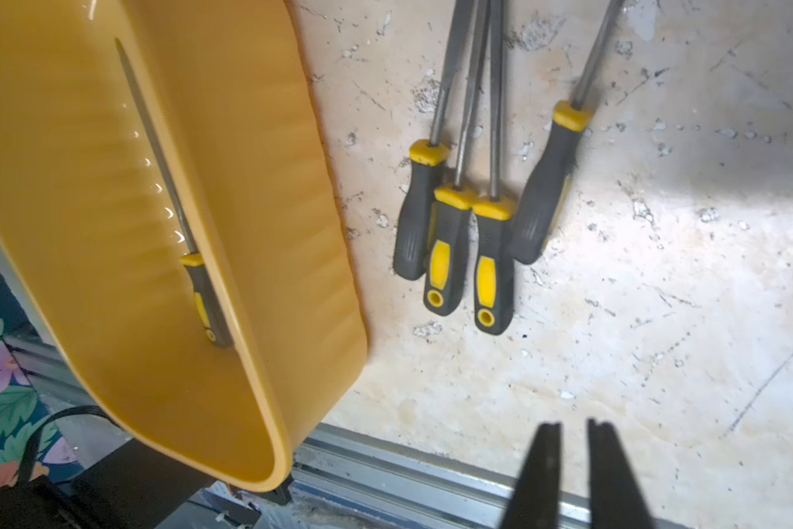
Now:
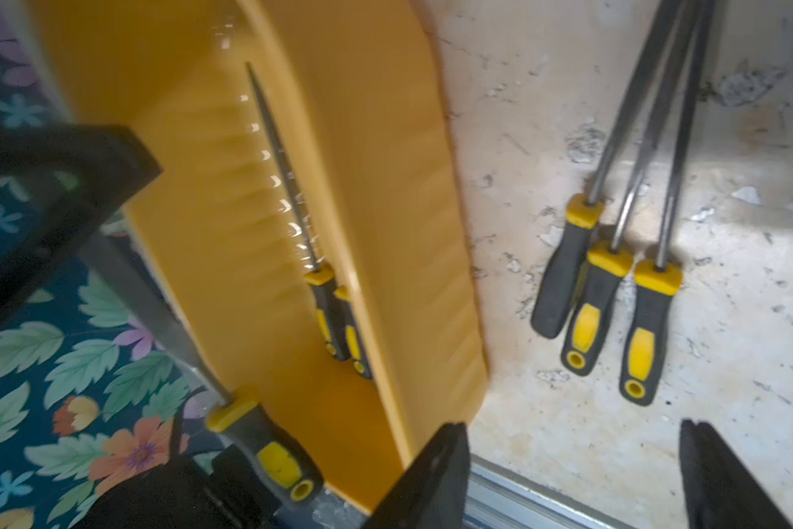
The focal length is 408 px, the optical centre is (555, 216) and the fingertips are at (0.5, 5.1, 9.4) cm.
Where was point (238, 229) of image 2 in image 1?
[102, 208]
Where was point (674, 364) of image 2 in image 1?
[523, 296]
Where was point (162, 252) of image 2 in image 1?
[13, 238]
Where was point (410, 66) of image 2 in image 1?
[262, 22]
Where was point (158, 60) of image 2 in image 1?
[13, 28]
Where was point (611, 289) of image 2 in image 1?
[458, 225]
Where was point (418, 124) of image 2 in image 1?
[272, 78]
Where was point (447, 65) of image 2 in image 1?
[306, 30]
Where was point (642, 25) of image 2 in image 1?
out of view
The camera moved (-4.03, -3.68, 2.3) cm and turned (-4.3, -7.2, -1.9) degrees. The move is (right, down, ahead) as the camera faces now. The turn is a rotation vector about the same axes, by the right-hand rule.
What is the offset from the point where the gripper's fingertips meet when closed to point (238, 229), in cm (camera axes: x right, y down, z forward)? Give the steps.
Same point in image 1: (102, 208)
Lens distortion: small
Corrected for the turn = (102, 208) rotated by (4.3, 7.2, 1.9) degrees = (202, 167)
Disparity in y = 167 − 229 = -62 px
Pixels from centre = 167 − 216 = -49 px
Depth = (focal length × move down − pixels from centre × move ahead) / disparity = (408 × (-3.68) − (-49) × 2.3) / (-62) = (-1501.44 − (-112.7)) / (-62) = -1388.74 / (-62) = 22.4 cm
Right of the camera = (x − centre x) × depth / focal length = (238 − 555) × 22.4 / 408 = -17.4 cm
Down from the camera = (y − centre y) × depth / focal length = (229 − 216) × 22.4 / 408 = 0.7 cm
From the fingertips = (right, down, depth) − fingertips = (-17.4, 0.7, 22.4) − (0.5, 5.1, 9.4) = (-17.9, -4.4, 13.0) cm
Between the fingers? no
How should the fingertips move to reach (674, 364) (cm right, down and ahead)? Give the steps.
Same point in image 1: (523, 296)
Lens distortion: small
Corrected for the turn = (523, 296) rotated by (4.3, 7.2, 1.9) degrees = (572, 264)
Disparity in x = 572 − 674 = -102 px
Pixels from centre = 572 − 555 = 17 px
Depth = (focal length × move right − pixels from centre × move ahead) / disparity = (408 × (-4.03) − 17 × 2.3) / (-102) = (-1644.24 − 39.1) / (-102) = -1683.34 / (-102) = 16.5 cm
Right of the camera ≈ 4.8 cm
Down from the camera ≈ 5.6 cm
From the fingertips = (right, down, depth) − fingertips = (4.8, 5.6, 16.5) − (0.5, 5.1, 9.4) = (4.3, 0.5, 7.1) cm
Between the fingers? no
